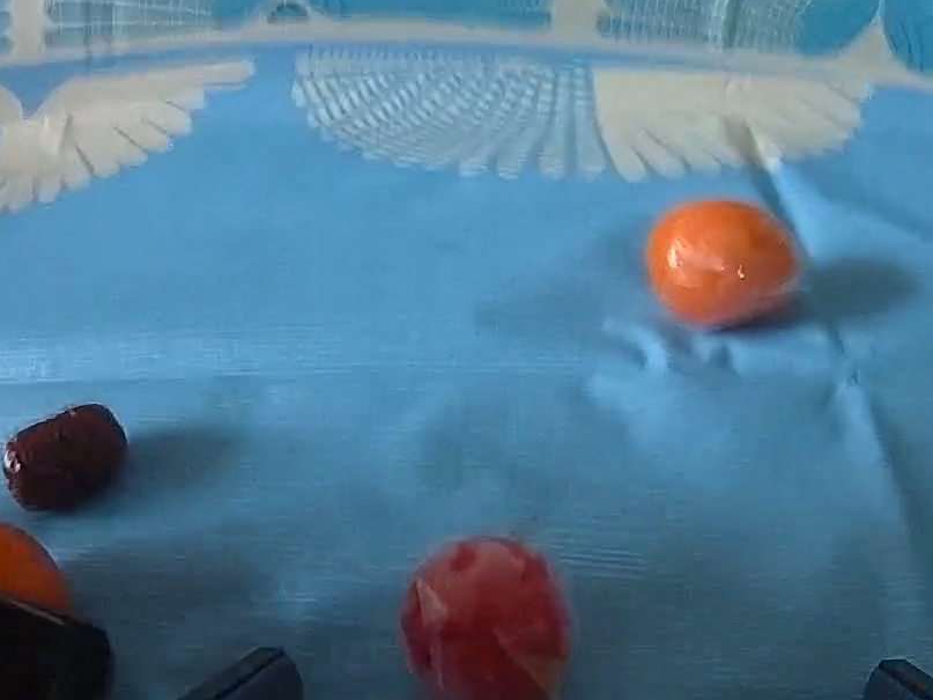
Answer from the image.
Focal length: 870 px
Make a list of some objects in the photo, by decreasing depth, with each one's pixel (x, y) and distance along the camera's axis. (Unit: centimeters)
- orange fruit: [712, 263], 20.4 cm
- dark brown date: [61, 462], 16.5 cm

